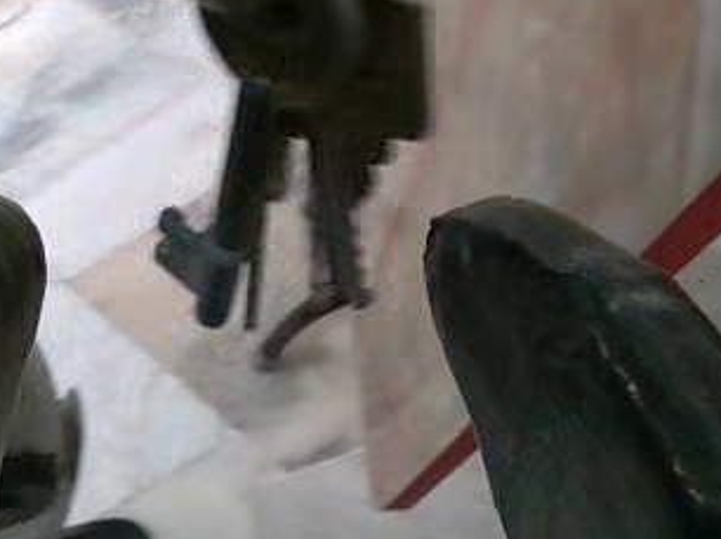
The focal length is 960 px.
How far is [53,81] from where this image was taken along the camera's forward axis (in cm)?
108.0

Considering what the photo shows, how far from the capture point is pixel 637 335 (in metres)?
0.072

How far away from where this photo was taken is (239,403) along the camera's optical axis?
934mm

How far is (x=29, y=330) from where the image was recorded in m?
0.100

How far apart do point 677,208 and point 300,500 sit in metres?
0.675

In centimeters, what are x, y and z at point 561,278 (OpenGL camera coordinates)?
(1.6, -0.1, -7.9)

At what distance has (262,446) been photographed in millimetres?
918

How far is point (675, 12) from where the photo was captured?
265 mm

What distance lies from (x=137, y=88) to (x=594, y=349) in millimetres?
1074

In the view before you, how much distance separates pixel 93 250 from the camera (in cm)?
98.7

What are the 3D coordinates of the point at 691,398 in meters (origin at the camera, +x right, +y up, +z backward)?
(0.022, -0.008, -0.067)

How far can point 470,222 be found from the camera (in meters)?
0.098

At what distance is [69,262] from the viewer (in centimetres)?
97.7

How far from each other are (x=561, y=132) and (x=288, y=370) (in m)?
0.645

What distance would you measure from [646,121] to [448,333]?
0.201 metres

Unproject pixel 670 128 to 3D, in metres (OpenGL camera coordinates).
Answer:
(0.082, 0.039, -0.272)
